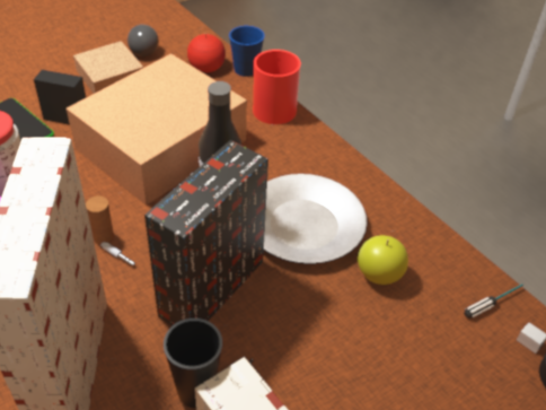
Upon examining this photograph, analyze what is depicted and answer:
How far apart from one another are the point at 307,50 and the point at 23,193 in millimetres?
2045

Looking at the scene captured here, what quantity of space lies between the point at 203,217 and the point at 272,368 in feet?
0.750

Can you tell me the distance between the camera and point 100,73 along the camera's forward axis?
48.49 inches

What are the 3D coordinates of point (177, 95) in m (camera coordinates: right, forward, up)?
(-0.155, 1.111, 0.178)

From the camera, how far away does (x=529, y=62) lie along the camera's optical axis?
217.0 centimetres

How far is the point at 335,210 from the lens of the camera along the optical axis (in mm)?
1056

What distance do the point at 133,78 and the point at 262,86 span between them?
8.51 inches

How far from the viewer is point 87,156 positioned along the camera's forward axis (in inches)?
44.00

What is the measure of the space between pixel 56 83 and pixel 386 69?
5.301ft

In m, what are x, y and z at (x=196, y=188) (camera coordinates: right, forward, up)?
(-0.090, 0.802, 0.020)

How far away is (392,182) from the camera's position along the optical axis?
111.4 cm

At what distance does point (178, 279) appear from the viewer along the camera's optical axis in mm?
812

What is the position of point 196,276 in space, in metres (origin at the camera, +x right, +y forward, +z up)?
(-0.091, 0.818, -0.085)

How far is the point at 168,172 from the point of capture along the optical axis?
3.455ft

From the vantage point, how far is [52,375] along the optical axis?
2.156 ft

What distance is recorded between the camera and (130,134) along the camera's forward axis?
1038 millimetres
